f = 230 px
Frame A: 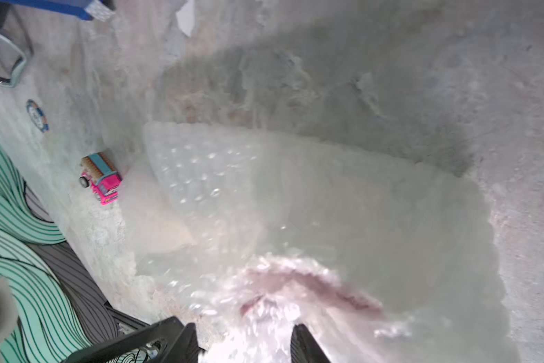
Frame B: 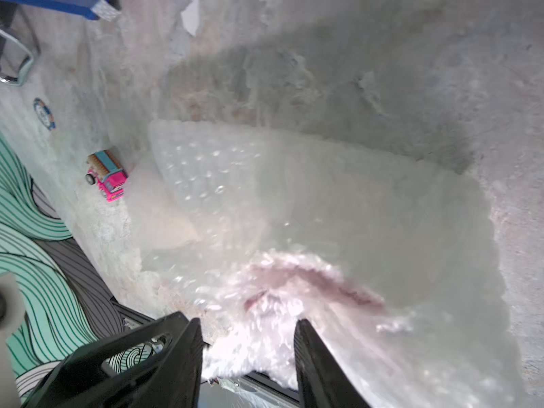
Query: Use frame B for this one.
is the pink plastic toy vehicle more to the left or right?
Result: left
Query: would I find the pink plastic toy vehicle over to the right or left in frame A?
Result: left
